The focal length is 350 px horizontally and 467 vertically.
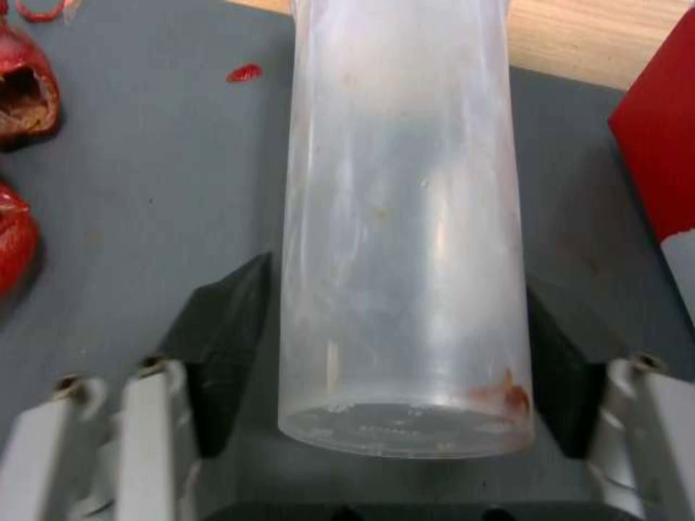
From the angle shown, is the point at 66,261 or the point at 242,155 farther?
the point at 242,155

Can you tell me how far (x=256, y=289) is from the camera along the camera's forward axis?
0.354 feet

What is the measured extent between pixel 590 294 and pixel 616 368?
0.240 ft

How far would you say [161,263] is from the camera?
124 millimetres

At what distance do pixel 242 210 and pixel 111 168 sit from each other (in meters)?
0.055

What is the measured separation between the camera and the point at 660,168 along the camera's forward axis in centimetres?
15.7

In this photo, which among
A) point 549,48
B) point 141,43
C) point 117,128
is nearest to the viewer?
point 117,128

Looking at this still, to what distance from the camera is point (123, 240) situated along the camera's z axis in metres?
0.125

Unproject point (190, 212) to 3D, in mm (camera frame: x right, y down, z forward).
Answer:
(-61, -14, 134)

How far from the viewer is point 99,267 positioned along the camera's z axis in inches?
4.75

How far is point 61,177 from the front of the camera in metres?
0.134

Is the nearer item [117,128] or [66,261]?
[66,261]

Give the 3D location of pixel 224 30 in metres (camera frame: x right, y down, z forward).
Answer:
(-0.067, -0.094, 0.190)

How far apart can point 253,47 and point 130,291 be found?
4.66 inches

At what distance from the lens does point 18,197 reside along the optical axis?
0.116m

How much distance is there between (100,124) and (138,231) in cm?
5.0

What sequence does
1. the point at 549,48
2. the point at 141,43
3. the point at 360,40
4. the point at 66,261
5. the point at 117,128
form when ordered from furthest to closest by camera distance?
the point at 549,48
the point at 141,43
the point at 117,128
the point at 66,261
the point at 360,40

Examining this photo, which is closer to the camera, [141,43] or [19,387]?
[19,387]

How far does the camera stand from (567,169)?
0.174 metres

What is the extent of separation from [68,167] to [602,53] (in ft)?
1.018

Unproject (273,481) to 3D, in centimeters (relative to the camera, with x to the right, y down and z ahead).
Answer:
(-2.2, 5.0, 10.4)

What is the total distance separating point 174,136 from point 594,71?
250 millimetres

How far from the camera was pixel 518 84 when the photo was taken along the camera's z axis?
20.2 cm
